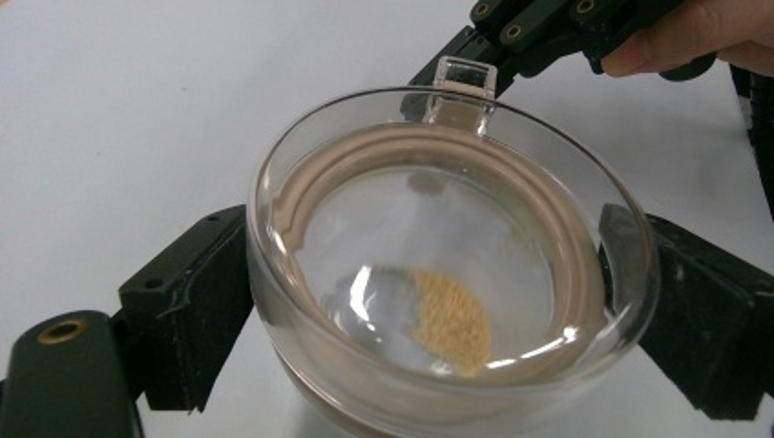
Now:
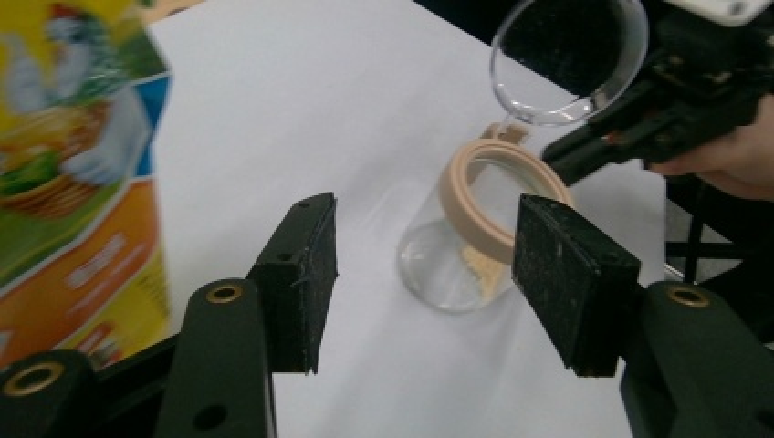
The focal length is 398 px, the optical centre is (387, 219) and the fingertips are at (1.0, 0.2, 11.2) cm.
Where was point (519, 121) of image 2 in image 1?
[461, 83]
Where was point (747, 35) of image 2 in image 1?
out of view
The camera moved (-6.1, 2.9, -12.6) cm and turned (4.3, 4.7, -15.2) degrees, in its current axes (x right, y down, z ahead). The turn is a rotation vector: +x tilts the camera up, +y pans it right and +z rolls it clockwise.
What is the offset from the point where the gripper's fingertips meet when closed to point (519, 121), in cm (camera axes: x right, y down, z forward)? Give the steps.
Match in image 1: (461, 83)
Lens distortion: small
With the camera's turn undone = (461, 83) rotated by (-4.3, -4.7, 15.2) degrees = (455, 136)
Shift in x = 455 - 519 = -64 px
Pixels from centre = 455 - 387 = 68 px
Depth = (focal length × move right - pixels from centre × move ahead) / shift = (398 × (-6.1) - 68 × (-12.6)) / (-64) = (-2427.8 - (-856.8)) / (-64) = -1571 / (-64) = 24.5 cm
Right of the camera = (x - centre x) × depth / focal length = (519 - 387) × 24.5 / 398 = 8.1 cm
Down from the camera = (y - centre y) × depth / focal length = (121 - 219) × 24.5 / 398 = -6.0 cm
Offset = (right, down, depth) - fingertips = (8.1, -6.0, 24.5) - (1.0, 0.2, 11.2) = (7.1, -6.2, 13.3) cm
If I closed now, would that point be between the fingertips? no
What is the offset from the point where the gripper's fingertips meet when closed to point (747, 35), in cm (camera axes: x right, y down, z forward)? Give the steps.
Match in image 1: out of view, so can't triangulate
Depth ≈ 21.6 cm
Right of the camera ≈ 19.7 cm
Down from the camera ≈ -10.1 cm
Offset = (right, down, depth) - fingertips = (19.7, -10.1, 21.6) - (1.0, 0.2, 11.2) = (18.7, -10.3, 10.4) cm
If I closed now, would that point be between the fingertips? no
